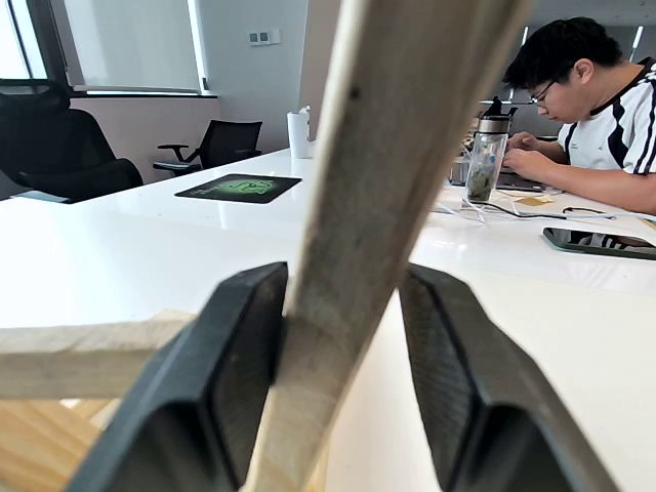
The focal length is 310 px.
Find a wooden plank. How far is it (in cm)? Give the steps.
Position in the image: (94, 361)
Edges: (93, 325), (100, 398)
Apparent span = √((100 − 93)² + (398 − 325)²) = 73 px
Actual span ≈ 2.1 cm
Distance from the camera = focal length × actual span / apparent span = 310 × 2.1 / 73 = 8.9 cm
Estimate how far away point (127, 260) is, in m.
0.427
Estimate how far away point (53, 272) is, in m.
0.397
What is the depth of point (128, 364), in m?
0.085
